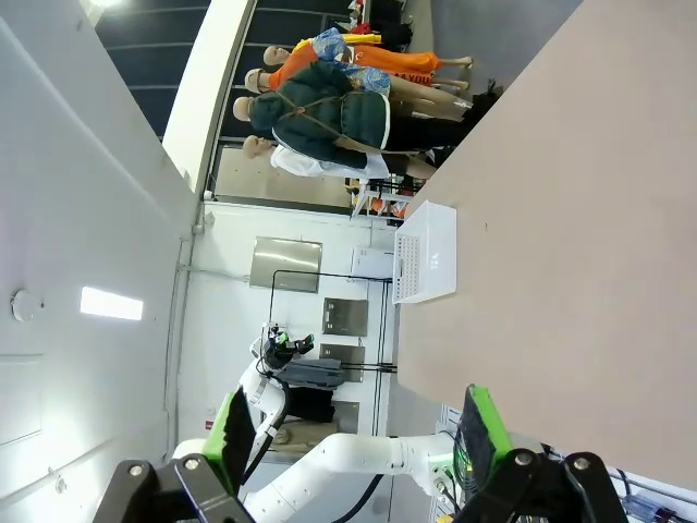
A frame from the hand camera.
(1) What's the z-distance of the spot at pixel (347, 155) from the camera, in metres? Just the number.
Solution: 2.20
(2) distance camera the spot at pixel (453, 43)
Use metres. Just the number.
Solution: 3.01
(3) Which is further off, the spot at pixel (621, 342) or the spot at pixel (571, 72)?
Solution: spot at pixel (571, 72)
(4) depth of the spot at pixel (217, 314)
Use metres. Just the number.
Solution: 4.01
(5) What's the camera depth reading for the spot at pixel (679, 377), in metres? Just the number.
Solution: 0.27
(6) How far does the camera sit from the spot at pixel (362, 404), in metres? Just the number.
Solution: 4.10
